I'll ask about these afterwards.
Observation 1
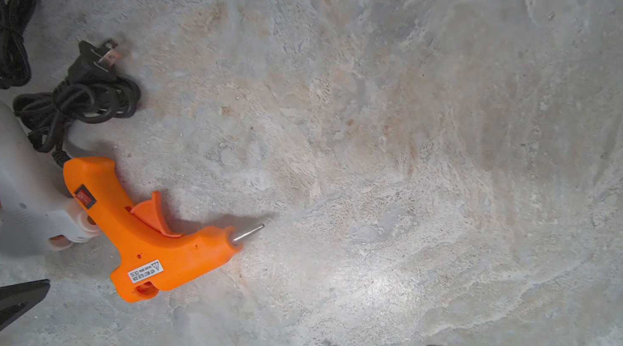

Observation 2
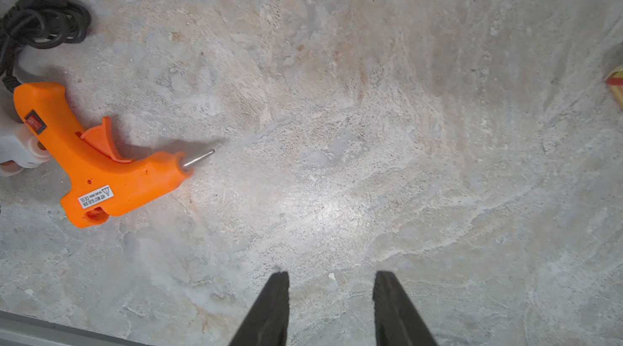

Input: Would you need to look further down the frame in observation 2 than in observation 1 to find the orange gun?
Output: no
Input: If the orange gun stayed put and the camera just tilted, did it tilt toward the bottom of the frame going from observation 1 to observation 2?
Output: yes
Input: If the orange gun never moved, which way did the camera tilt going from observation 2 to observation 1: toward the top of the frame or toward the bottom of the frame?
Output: toward the top of the frame
